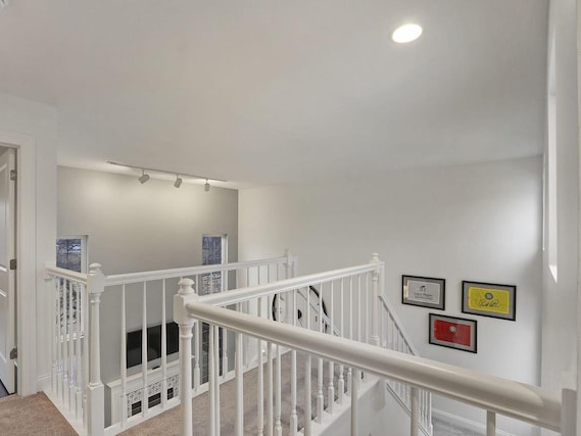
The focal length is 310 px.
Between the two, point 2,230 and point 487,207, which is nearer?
point 2,230

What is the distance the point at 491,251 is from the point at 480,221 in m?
0.41

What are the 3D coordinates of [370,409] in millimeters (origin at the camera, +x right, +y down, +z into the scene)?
(616, 1490, 2423)

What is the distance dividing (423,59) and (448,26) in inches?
11.1

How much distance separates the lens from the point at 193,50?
163 centimetres

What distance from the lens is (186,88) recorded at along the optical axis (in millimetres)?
2043

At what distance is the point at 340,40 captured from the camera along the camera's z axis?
1.56 meters

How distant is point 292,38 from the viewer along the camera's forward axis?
5.04ft

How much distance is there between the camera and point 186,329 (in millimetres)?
1202

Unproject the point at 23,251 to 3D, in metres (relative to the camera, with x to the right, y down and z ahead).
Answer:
(-1.93, 0.24, 2.20)

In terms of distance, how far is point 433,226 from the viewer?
442 cm

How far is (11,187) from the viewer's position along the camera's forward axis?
2.26 m

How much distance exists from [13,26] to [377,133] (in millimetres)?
2635

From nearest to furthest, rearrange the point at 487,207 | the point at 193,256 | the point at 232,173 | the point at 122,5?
the point at 122,5
the point at 487,207
the point at 232,173
the point at 193,256

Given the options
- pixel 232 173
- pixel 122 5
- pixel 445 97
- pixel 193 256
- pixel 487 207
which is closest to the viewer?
pixel 122 5

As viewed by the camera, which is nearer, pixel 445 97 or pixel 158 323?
pixel 445 97

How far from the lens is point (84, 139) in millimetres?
3103

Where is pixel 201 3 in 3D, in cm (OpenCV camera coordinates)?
(-38, -90, 130)

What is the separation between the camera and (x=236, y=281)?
6434 millimetres

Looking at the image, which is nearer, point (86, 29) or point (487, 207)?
point (86, 29)

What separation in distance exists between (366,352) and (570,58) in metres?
0.75

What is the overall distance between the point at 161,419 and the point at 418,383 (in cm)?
199

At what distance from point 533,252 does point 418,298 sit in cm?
149
